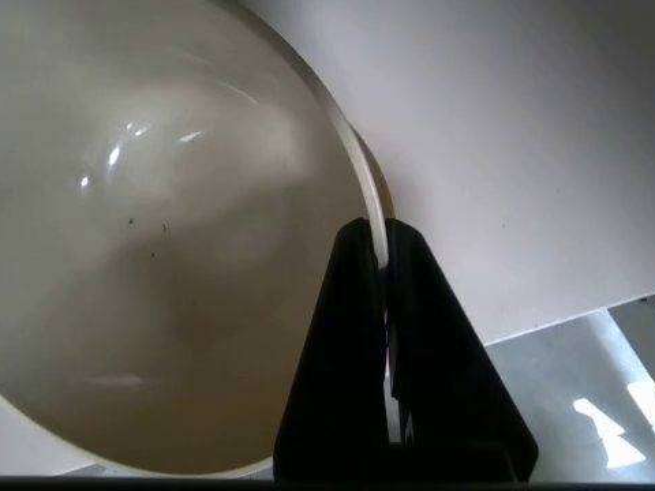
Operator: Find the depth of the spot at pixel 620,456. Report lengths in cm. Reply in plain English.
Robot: Looking through the camera, the spot at pixel 620,456 is about 52.8 cm away.
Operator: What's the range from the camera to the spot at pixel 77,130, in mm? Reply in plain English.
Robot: The spot at pixel 77,130 lies at roughly 163 mm from the camera.
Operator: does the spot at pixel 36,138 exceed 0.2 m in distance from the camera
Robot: No
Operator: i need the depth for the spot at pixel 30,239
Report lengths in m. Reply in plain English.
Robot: Relative to the camera, the spot at pixel 30,239 sits at a depth of 0.164 m.
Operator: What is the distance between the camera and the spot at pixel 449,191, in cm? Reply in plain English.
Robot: Seen from the camera, the spot at pixel 449,191 lies at a depth of 18.1 cm.
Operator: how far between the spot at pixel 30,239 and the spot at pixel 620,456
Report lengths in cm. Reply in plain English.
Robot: From the spot at pixel 30,239 to the spot at pixel 620,456 it is 64.4 cm.
